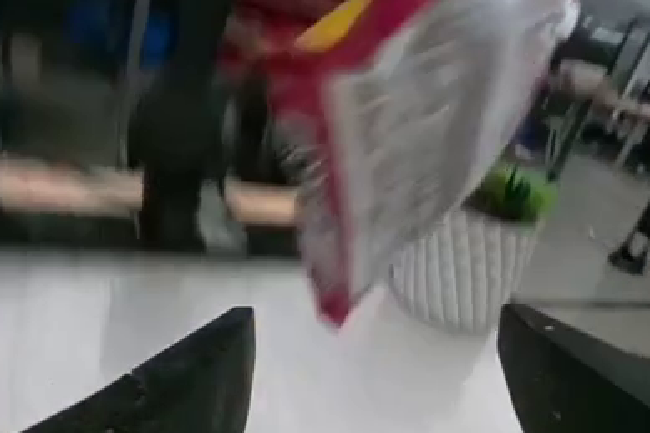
Relative to the gripper, the hanging packet at [430, 89] is on the right.
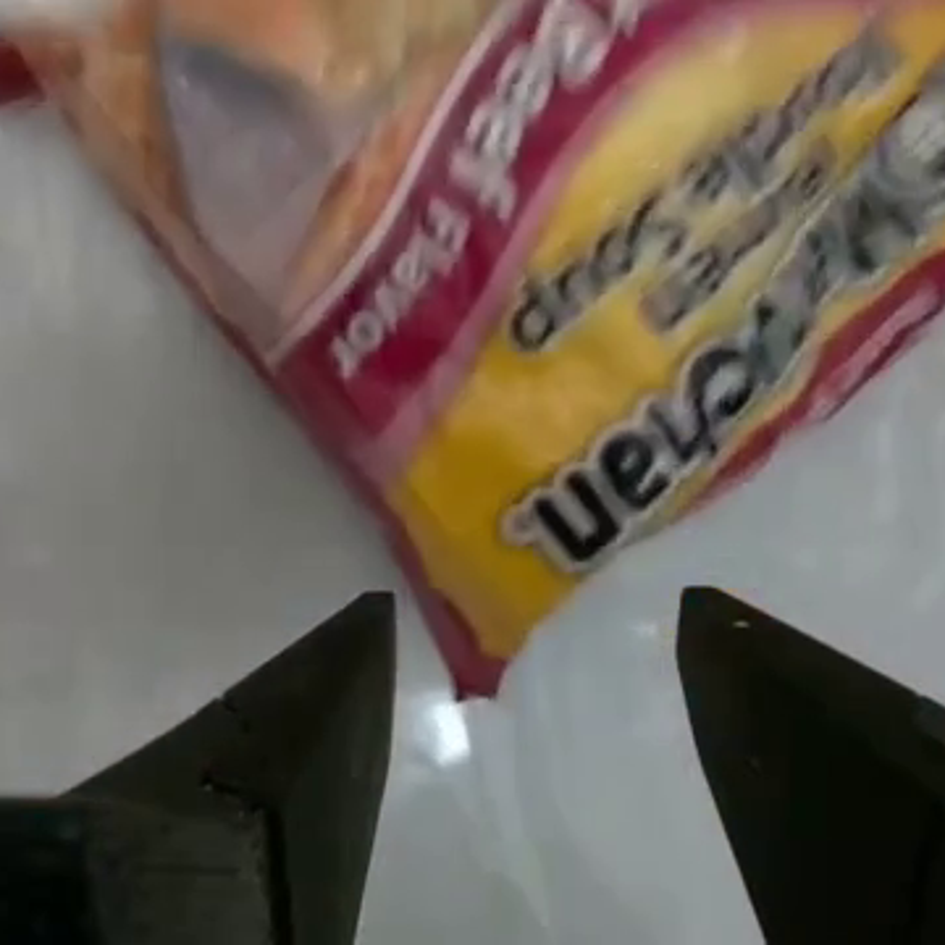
Relative to the gripper, the red-and-yellow Maruchan packet at [662, 290] is on the right.
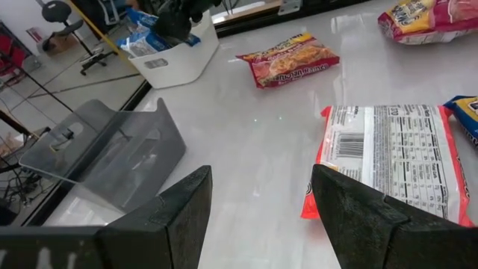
Relative to the gripper, the white-and-red flat packet at [388, 161] is on the right.
